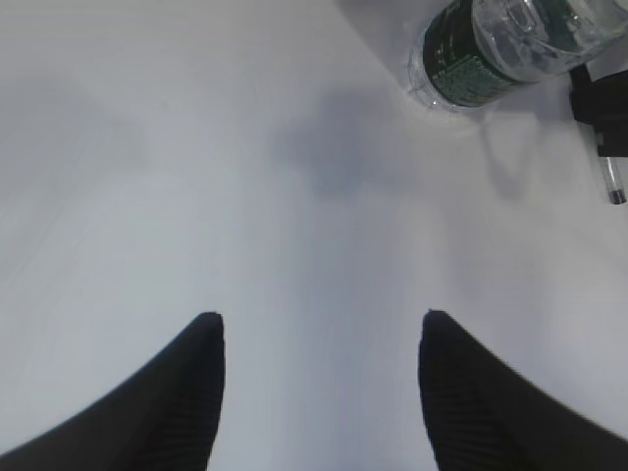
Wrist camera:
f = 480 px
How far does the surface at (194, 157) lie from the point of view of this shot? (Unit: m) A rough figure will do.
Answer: 0.29 m
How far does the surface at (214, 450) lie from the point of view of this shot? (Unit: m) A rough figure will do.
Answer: 0.29 m
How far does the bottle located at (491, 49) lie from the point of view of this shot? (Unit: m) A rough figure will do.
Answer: 0.23 m
